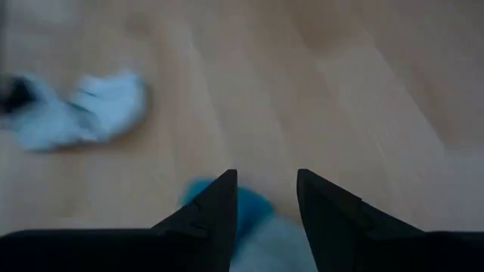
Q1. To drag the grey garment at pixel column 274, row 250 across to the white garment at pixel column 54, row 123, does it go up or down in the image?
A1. Up

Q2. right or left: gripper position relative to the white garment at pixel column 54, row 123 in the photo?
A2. Right

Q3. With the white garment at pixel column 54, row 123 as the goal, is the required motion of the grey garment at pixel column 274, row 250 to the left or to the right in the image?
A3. Left

